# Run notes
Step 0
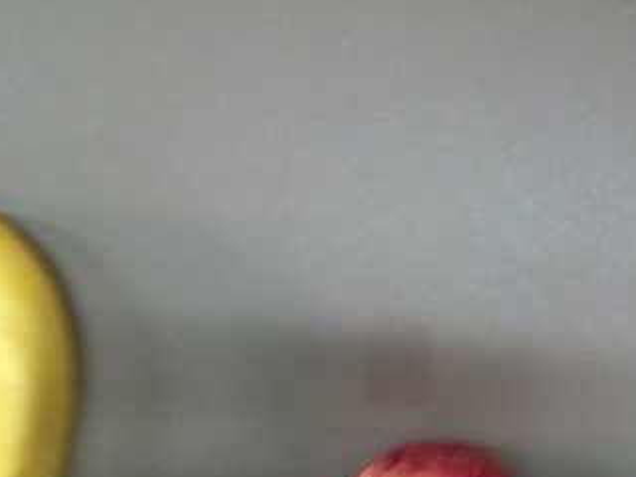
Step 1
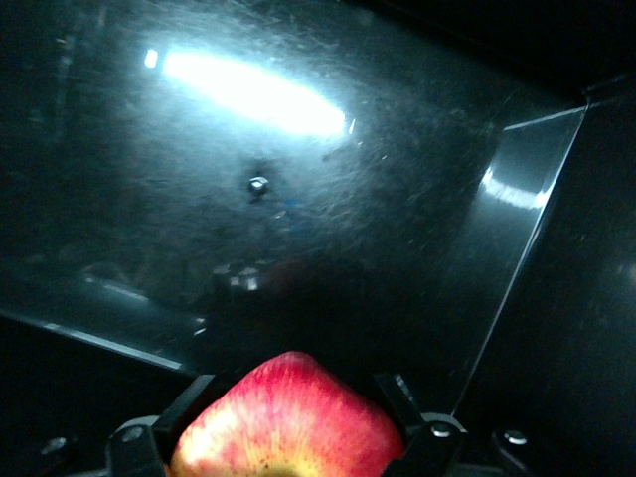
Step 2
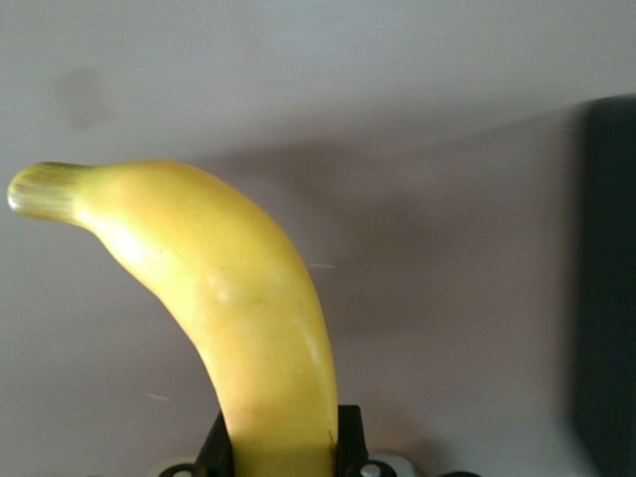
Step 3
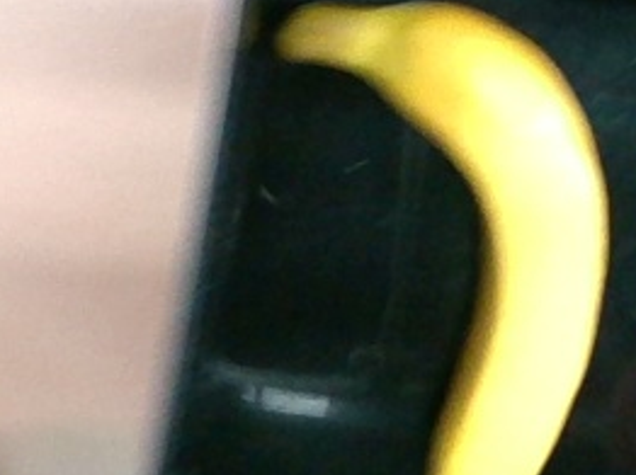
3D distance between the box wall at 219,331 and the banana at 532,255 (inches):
4.7
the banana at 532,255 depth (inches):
11.2
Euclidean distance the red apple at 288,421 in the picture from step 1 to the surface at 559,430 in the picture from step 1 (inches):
4.2
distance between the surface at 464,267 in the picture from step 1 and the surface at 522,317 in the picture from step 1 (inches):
1.4
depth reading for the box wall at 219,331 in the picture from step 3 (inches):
13.5
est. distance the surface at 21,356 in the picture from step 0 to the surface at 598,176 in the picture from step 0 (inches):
8.4
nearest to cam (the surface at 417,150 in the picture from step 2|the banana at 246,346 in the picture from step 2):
banana at 246,346 in the picture from step 2
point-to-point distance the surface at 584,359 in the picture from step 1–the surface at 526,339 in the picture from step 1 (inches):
1.3
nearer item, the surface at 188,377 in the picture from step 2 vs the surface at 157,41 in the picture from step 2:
surface at 157,41 in the picture from step 2
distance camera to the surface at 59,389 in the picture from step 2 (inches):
13.1
